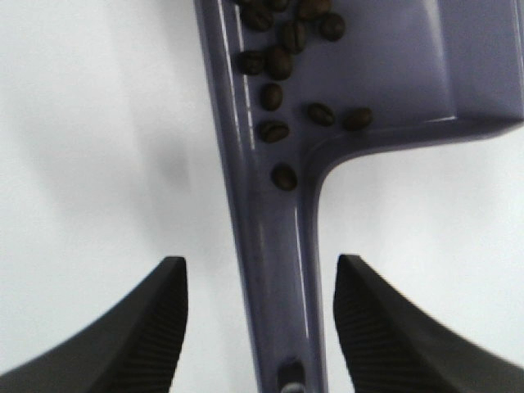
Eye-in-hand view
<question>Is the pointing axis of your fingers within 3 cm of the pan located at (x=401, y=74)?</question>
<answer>nope</answer>
